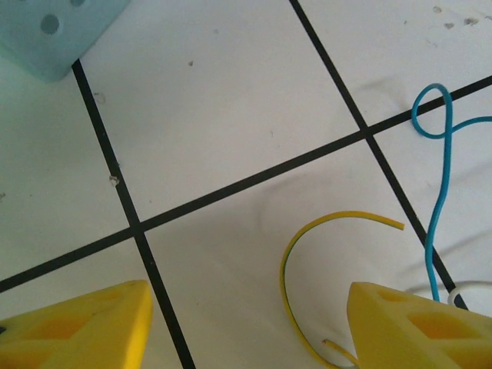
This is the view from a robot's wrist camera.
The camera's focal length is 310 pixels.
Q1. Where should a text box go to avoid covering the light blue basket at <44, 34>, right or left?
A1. Right

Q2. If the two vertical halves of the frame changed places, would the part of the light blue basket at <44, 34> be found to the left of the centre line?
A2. No

